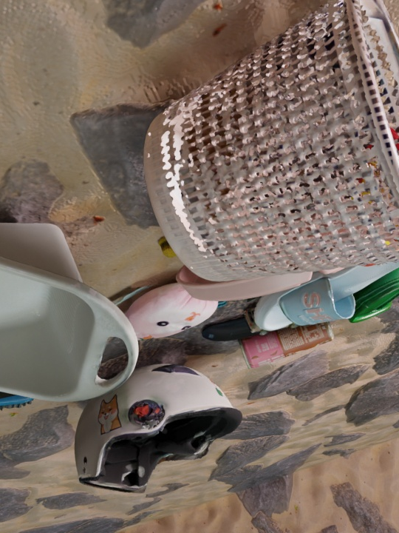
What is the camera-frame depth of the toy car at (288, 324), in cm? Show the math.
Edge pixels: (245, 310), (295, 328)
Real size parallel to the image plane: about 7.9 cm
Apparent size = sqrt((295 - 245)^2 + (328 - 310)^2) = 53 px
Focal length: about 680 px
Distance from the camera = focal length * real size / apparent size = 680 * 7.9 / 53 = 101.4 cm
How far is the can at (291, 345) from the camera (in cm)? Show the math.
Edge pixels: (244, 355), (331, 326)
Real size parallel to the image plane: about 14.8 cm
Apparent size = sqrt((331 - 244)^2 + (355 - 326)^2) = 92 px
Distance from the camera = focal length * real size / apparent size = 680 * 14.8 / 92 = 109.4 cm
